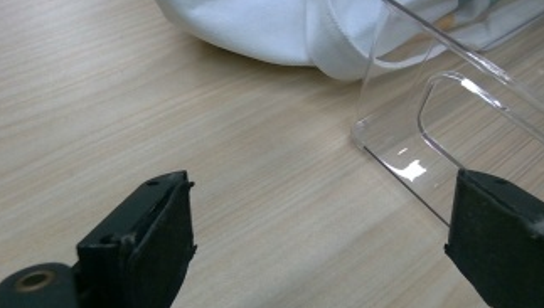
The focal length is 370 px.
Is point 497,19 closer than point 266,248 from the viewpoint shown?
No

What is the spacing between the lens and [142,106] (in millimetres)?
206

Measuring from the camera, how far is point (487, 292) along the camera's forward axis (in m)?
0.076

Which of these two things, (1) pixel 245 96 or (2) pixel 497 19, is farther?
(2) pixel 497 19

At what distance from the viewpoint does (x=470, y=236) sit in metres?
0.080

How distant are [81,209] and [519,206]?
6.54 inches

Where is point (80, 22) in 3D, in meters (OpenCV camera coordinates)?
(-0.129, -0.088, 0.255)

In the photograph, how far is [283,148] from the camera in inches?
7.41

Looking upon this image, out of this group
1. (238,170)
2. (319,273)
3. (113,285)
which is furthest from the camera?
(238,170)

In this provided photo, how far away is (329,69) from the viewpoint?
194 millimetres

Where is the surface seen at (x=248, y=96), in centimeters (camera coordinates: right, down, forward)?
(-1.3, -3.3, 21.2)

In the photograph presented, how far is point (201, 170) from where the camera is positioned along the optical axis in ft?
0.589

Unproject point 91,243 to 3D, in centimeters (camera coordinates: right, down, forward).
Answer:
(-3.2, 1.6, 6.6)

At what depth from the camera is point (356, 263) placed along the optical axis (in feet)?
0.495

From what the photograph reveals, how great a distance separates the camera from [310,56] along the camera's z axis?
0.655 ft

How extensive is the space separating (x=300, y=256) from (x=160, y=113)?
0.110m

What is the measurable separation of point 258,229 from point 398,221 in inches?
2.49

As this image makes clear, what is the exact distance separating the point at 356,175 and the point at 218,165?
68mm

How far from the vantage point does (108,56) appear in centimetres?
23.4

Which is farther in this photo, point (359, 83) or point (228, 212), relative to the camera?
point (359, 83)

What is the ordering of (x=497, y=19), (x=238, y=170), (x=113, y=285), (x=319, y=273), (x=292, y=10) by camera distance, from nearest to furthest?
1. (x=113, y=285)
2. (x=319, y=273)
3. (x=238, y=170)
4. (x=292, y=10)
5. (x=497, y=19)

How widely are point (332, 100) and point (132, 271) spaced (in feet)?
0.540

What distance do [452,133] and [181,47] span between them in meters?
0.171
